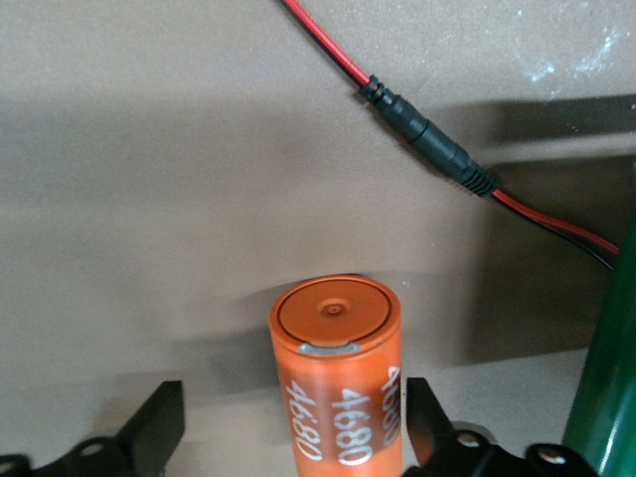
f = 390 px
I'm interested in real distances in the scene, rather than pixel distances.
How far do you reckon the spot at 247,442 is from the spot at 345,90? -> about 16.1 centimeters
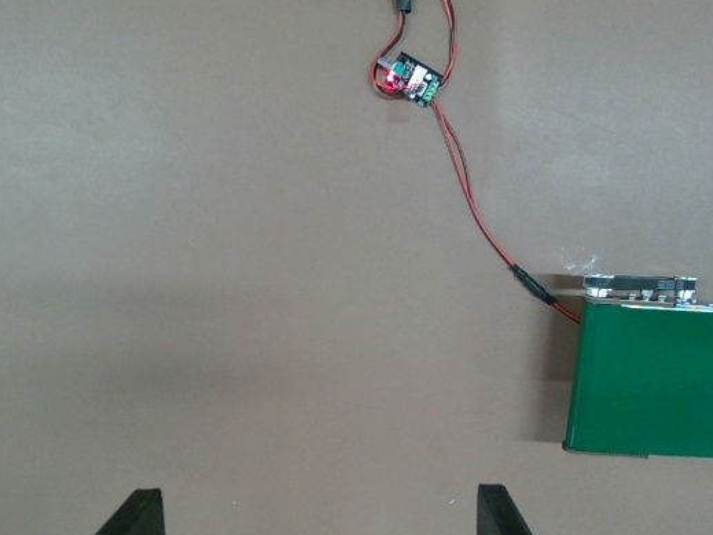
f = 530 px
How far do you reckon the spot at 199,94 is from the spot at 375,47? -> about 18.4 centimeters
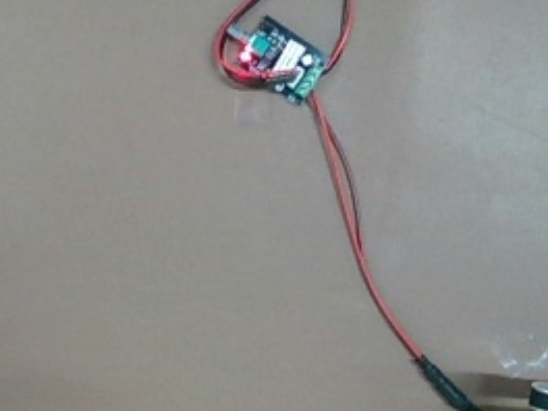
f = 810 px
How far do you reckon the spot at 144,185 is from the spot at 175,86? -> about 6.6 centimeters
